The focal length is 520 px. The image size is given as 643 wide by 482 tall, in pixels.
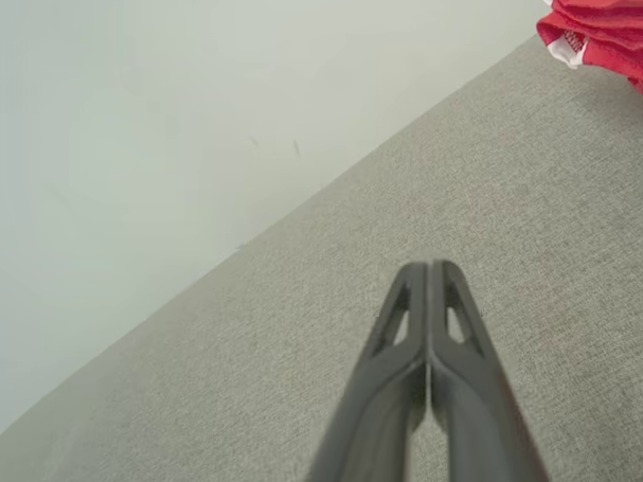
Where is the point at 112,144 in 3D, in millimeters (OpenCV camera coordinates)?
(-238, -113, 689)

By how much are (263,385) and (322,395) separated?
5.5 centimetres

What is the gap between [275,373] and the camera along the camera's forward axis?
12.23 inches

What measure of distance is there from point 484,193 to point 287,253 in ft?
0.60

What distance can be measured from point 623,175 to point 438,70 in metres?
0.43

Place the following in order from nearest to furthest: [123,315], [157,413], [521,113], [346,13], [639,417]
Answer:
1. [639,417]
2. [521,113]
3. [157,413]
4. [346,13]
5. [123,315]

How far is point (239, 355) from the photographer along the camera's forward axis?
357mm

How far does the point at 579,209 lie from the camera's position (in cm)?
22.5

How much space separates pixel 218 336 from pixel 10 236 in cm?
48.6

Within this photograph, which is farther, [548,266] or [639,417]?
[548,266]

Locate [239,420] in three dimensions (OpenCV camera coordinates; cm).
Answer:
(-4.4, 10.0, 30.5)

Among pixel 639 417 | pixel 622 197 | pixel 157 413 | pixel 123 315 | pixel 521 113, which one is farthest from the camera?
pixel 123 315

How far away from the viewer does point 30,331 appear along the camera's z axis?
2.752ft

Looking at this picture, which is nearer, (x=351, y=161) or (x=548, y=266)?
(x=548, y=266)

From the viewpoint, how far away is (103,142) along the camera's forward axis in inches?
27.11

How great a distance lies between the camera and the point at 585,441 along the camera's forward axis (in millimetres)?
158

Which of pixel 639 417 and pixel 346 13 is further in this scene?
pixel 346 13

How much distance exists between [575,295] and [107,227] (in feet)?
2.18

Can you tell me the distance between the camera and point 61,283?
0.80 meters

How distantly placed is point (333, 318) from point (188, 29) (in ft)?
1.43

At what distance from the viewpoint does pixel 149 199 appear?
0.72 metres

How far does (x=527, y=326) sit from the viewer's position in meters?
0.20

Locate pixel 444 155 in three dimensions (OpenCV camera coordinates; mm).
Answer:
(85, -61, 356)
